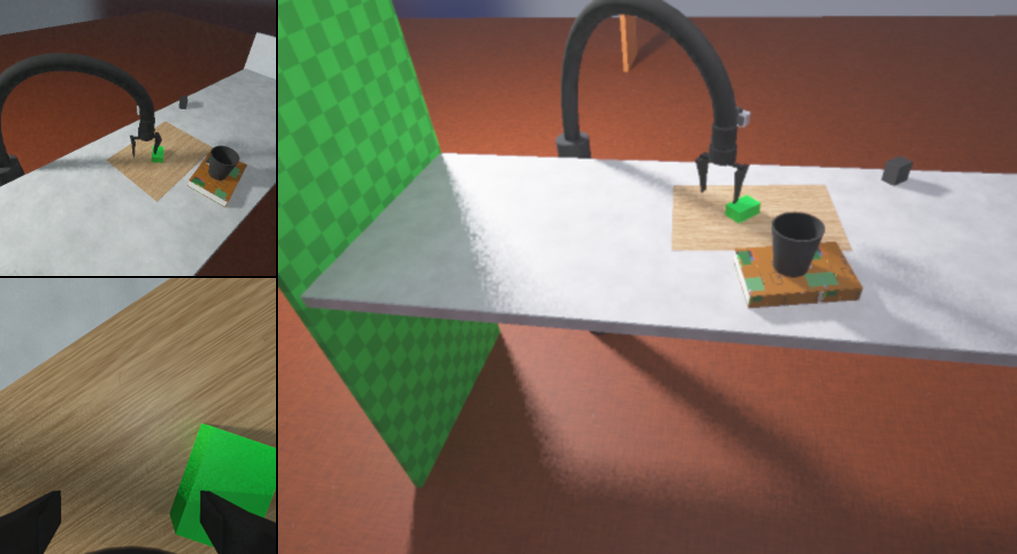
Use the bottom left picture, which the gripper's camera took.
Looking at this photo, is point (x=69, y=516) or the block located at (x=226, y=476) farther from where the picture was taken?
point (x=69, y=516)
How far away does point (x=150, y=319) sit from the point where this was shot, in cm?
16.7 cm
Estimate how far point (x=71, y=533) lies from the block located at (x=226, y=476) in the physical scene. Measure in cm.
10.5 cm
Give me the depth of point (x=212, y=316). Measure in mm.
167 mm
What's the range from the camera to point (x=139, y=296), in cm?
16.6 cm
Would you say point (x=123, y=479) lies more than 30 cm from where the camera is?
nope
